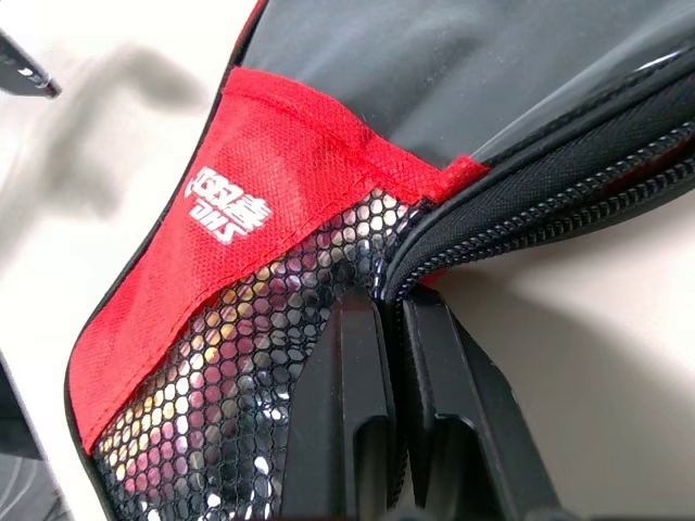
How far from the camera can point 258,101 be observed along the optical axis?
0.119 metres

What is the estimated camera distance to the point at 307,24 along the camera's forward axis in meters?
0.136

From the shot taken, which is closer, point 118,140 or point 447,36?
point 447,36

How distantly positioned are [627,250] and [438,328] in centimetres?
4.9

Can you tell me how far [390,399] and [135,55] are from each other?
246mm

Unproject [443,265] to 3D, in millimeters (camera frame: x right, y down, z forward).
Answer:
(19, 1, 82)

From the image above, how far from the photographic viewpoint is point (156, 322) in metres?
0.112

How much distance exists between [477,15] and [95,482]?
0.156m

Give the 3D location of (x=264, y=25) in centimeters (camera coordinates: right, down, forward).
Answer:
(-2.7, -8.2, 14.8)

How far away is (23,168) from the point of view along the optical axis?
9.92 inches

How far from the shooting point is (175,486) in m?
0.098

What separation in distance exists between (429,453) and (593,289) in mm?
54

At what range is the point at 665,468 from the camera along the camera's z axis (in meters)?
0.078

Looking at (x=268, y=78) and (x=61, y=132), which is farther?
(x=61, y=132)

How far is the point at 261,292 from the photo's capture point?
0.101m

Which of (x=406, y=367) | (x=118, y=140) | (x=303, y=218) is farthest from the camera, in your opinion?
(x=118, y=140)

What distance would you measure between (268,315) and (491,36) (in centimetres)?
8.6

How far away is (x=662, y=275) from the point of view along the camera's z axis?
86 millimetres

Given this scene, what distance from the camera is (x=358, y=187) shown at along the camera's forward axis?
0.329 feet

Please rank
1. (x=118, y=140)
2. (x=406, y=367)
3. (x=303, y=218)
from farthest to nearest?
(x=118, y=140)
(x=303, y=218)
(x=406, y=367)

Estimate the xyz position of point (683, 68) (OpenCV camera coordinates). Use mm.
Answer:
(47, -27, 58)
